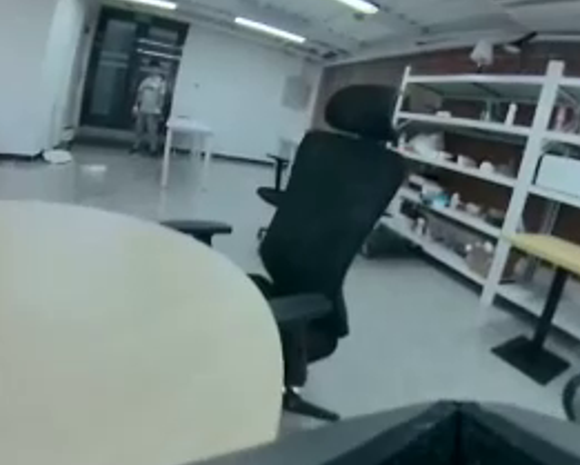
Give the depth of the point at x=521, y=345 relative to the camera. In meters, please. 1.575 m
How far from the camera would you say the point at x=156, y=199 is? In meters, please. 3.740 m
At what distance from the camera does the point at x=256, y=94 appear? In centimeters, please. 633.6 cm
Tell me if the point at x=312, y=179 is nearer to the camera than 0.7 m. no
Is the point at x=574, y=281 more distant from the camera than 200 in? no
